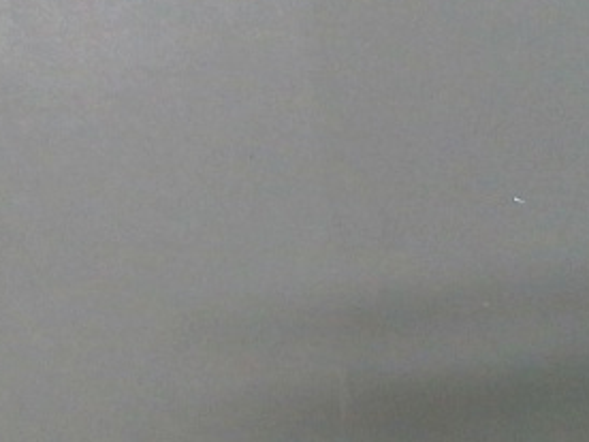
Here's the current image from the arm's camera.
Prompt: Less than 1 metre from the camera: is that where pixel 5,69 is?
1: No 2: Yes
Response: 2

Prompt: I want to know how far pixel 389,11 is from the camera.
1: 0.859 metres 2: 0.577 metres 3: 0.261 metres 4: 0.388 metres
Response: 2

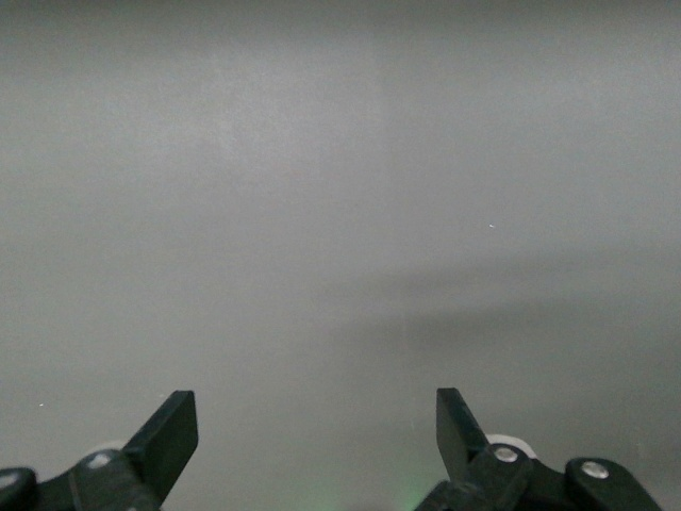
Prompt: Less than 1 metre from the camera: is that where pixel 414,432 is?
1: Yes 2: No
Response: 1

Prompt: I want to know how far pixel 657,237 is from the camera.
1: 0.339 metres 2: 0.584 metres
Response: 2

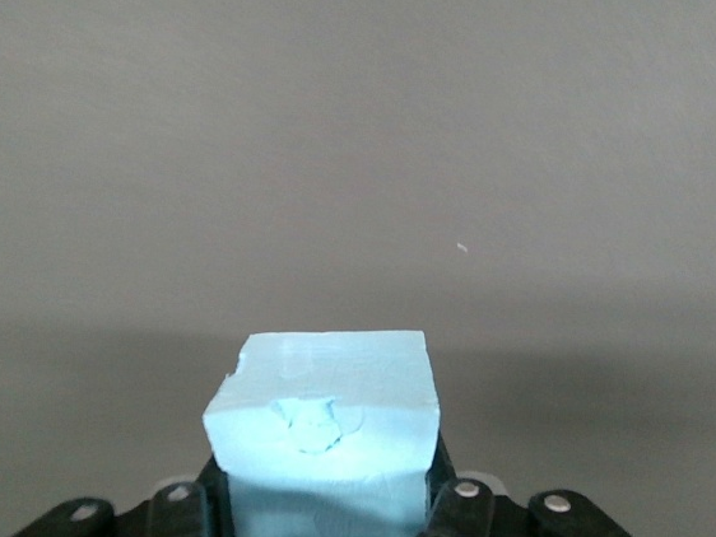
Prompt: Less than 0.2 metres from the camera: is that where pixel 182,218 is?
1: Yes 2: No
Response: 2

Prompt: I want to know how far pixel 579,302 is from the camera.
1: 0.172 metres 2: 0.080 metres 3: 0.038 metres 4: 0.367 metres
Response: 4

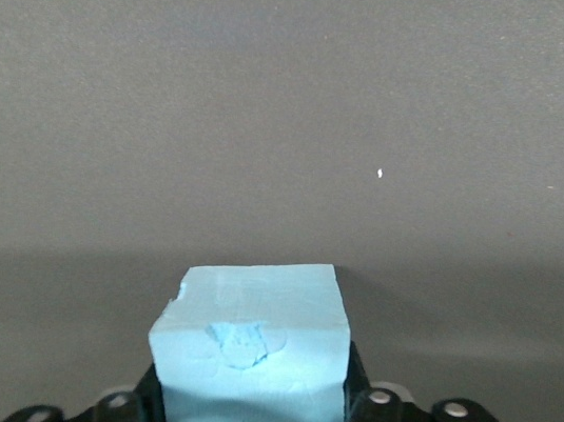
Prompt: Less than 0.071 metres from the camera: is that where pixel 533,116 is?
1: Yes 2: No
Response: 2

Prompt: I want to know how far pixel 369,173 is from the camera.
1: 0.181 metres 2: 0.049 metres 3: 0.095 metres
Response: 1

